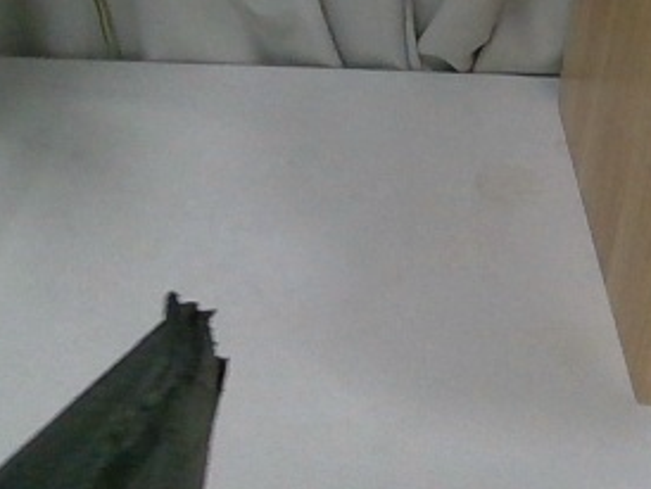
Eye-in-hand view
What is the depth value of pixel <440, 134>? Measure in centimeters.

59.9 centimeters.

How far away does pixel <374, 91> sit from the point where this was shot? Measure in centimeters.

64.2 centimeters.

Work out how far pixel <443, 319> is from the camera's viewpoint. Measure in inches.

18.4 inches.

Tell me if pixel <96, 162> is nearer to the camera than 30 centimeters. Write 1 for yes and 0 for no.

0

